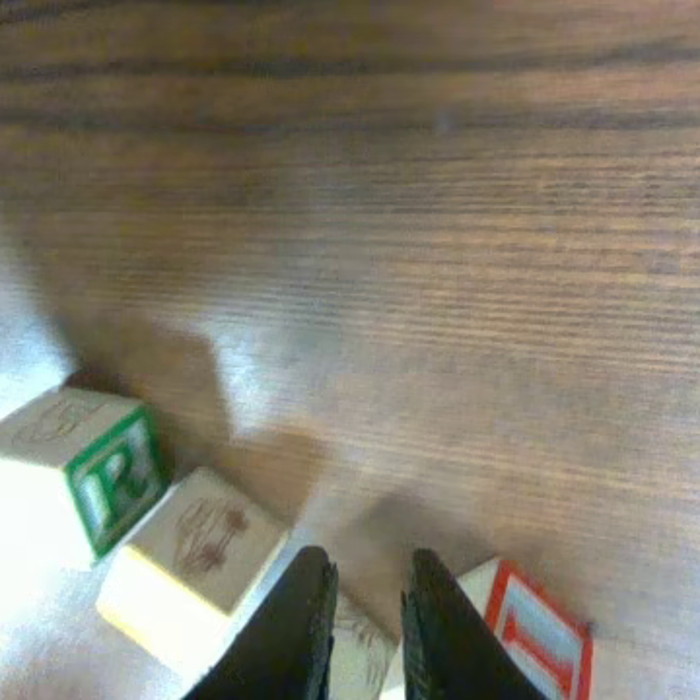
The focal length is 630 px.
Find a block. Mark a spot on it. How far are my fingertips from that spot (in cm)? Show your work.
Where the fingertips would meet: pixel (362, 579), depth: about 9.5 cm
Block: pixel (189, 562), depth: about 14.7 cm
Ahead = object depth - fingertip depth = 14.7 - 9.5 = 5.2 cm
Right of the fingertips: about -4.1 cm
Down from the fingertips: about 1.6 cm
Total distance = sqrt(ahead^2 + right^2 + down^2) = sqrt(5.2^2 + (-4.1)^2 + 1.6^2) = 6.8 cm
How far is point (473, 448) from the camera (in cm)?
13.1
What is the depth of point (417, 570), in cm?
8.4
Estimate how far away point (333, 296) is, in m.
0.127
